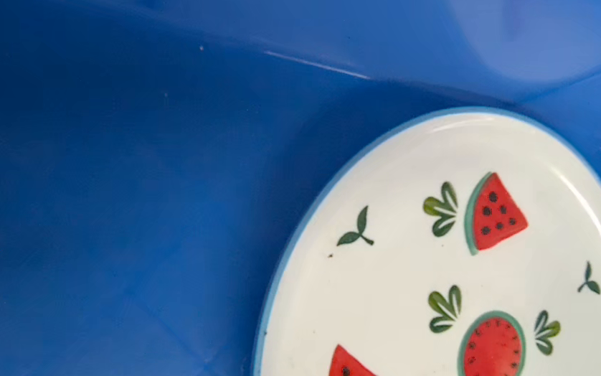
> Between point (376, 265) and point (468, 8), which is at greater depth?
Point (376, 265).
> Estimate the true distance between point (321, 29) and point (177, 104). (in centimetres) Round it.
5 centimetres.
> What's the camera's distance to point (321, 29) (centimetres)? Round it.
17 centimetres.
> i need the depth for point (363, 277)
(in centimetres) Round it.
19 centimetres.
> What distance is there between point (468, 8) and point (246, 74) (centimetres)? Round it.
8 centimetres.
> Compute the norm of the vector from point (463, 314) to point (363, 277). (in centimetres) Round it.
5 centimetres.
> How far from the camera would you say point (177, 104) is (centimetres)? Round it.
18 centimetres.
